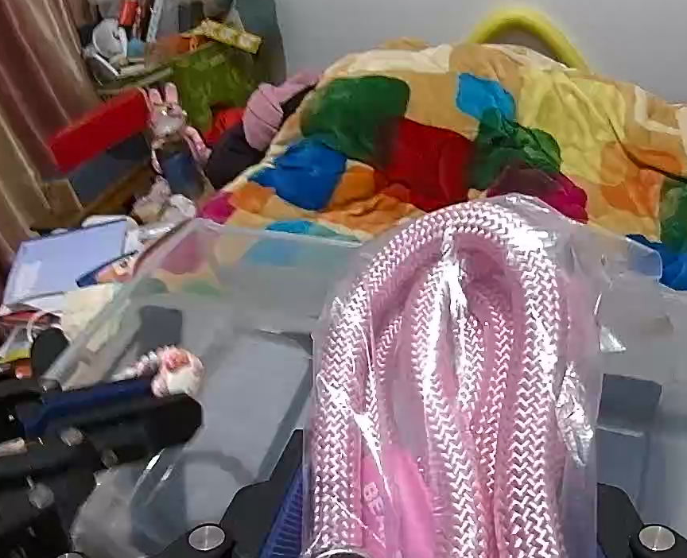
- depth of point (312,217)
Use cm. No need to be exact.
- Around 63 cm.
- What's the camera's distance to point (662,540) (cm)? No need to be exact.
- Maybe 6 cm.
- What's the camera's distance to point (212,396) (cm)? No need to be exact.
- Close to 26 cm.
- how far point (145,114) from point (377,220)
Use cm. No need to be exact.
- Just about 79 cm.
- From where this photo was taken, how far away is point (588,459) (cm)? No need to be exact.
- Its depth is about 8 cm.
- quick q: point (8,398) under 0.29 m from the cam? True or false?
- true
